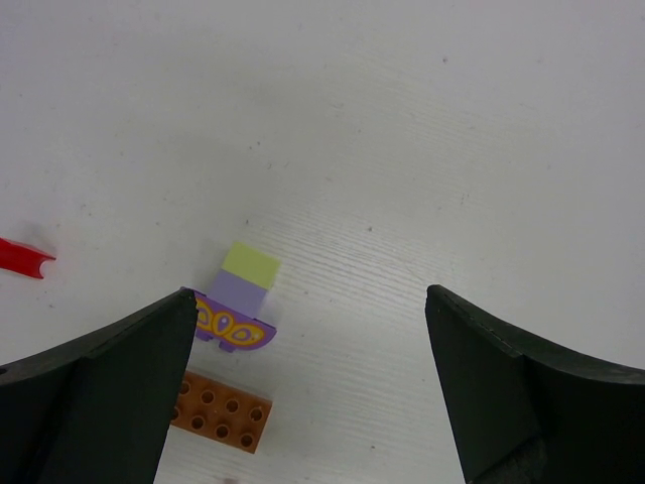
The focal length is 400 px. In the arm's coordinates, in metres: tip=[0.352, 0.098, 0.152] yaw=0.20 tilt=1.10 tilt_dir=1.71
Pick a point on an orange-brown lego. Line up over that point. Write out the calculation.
Orange-brown lego: at (214, 410)
Going straight down, the gripper lands at: (296, 314)
Error right in the picture ≈ -0.051 m
Error up in the picture ≈ -0.059 m
Picture right, in the arm's axes = (cos(yaw), sin(yaw)) = (cos(0.20), sin(0.20)) = (0.980, 0.199)
Picture up, in the arm's axes = (-sin(yaw), cos(yaw)) = (-0.199, 0.980)
Move = error right · picture right + error up · picture up = -0.051 · (0.980, 0.199) + (-0.059) · (-0.199, 0.980) = (-0.038, -0.068) m
Target = tip + move = (0.352, 0.098) + (-0.038, -0.068) = (0.314, 0.030) m
Distance to move = √((-0.038)² + (-0.068)²) = 0.078 m
Lined up to begin with (within 0.02 m)? 0.078 ≥ 0.02, so no
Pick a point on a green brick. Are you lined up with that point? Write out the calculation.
Green brick: at (247, 262)
Going straight down, the gripper lands at: (296, 314)
Error right in the picture ≈ -0.032 m
Error up in the picture ≈ 0.030 m
Picture right, in the arm's axes = (cos(yaw), sin(yaw)) = (cos(0.20), sin(0.20)) = (0.980, 0.199)
Picture up, in the arm's axes = (-sin(yaw), cos(yaw)) = (-0.199, 0.980)
Move = error right · picture right + error up · picture up = -0.032 · (0.980, 0.199) + 0.030 · (-0.199, 0.980) = (-0.037, 0.023) m
Target = tip + move = (0.352, 0.098) + (-0.037, 0.023) = (0.315, 0.121) m
Distance to move = √((-0.037)² + 0.023²) = 0.044 m
Lined up (within 0.02 m)? 0.044 ≥ 0.02, so no
